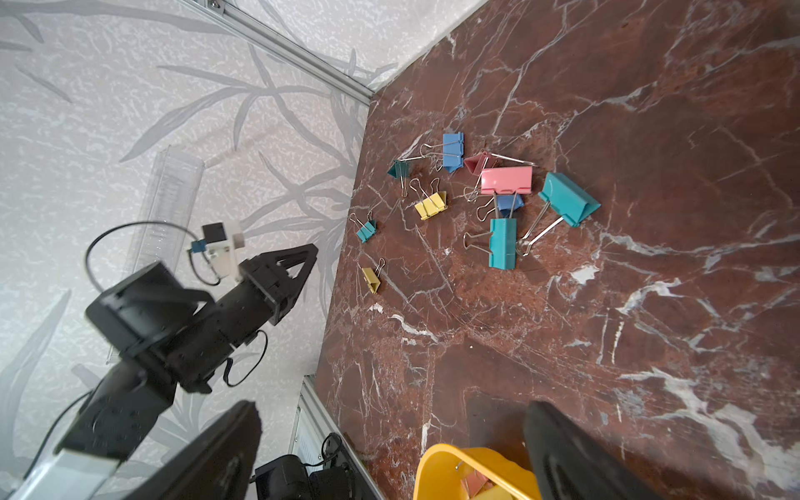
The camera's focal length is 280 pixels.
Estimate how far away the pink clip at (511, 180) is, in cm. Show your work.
True span ≈ 5.1 cm
Endpoints: (481, 181), (531, 180)
Span in pixels = √((531 − 481)² + (181 − 180)²) = 50 px
Depth = focal length × true span / span in pixels = 280 × 5.1 / 50 = 28.6 cm
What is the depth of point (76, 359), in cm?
52.1
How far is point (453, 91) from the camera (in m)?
0.452
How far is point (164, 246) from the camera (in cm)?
57.1
